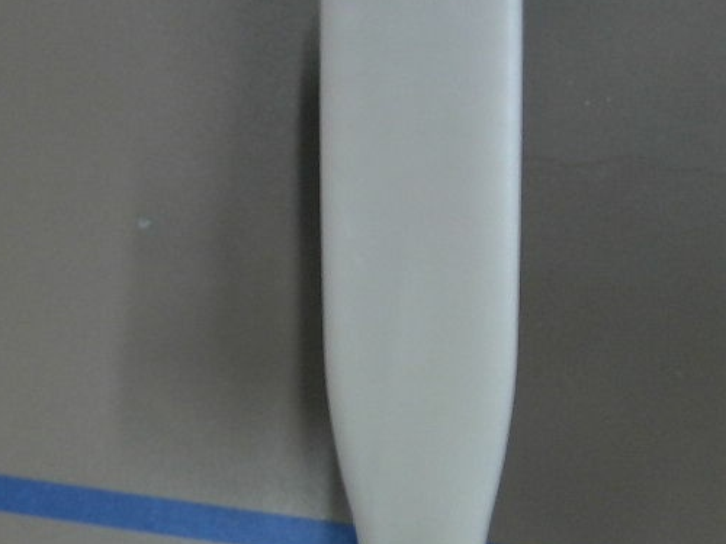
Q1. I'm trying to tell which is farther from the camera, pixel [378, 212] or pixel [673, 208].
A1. pixel [673, 208]

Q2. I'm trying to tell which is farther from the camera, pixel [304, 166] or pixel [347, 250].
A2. pixel [304, 166]

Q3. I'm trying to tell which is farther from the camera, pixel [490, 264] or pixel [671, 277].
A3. pixel [671, 277]

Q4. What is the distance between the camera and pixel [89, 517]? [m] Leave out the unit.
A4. 0.185

